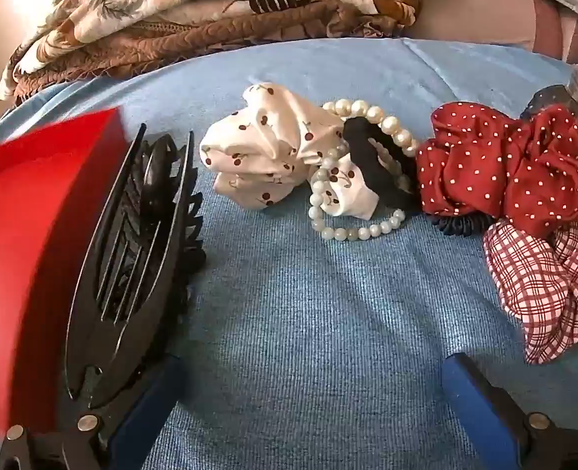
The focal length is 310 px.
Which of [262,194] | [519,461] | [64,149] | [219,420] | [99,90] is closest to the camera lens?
[519,461]

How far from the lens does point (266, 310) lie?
0.388 ft

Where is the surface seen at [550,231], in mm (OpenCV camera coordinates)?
(99, -5, 86)

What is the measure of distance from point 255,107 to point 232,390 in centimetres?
11.2

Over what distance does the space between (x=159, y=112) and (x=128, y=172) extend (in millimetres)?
184

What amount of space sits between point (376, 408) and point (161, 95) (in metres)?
0.336

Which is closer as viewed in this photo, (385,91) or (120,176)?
(120,176)

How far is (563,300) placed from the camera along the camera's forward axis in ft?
0.233

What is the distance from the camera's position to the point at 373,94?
0.735 feet

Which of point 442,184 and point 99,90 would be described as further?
point 99,90

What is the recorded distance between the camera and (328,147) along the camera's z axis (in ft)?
0.428

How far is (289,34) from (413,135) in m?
0.308

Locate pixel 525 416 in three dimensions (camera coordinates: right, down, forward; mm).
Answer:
(63, 47, 52)

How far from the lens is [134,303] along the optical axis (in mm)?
99

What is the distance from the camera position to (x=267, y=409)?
93 mm

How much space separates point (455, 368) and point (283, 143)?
11.1cm

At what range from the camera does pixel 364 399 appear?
9.1 centimetres

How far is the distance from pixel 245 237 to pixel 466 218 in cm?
10.2

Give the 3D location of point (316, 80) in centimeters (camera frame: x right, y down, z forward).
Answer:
(2.2, -13.9, 25.0)

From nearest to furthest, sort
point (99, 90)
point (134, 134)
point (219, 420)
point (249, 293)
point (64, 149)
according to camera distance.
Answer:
point (219, 420) < point (249, 293) < point (64, 149) < point (134, 134) < point (99, 90)

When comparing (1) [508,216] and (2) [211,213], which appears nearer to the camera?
(1) [508,216]

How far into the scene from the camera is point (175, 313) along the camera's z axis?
11.5 centimetres

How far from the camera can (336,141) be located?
13.4cm
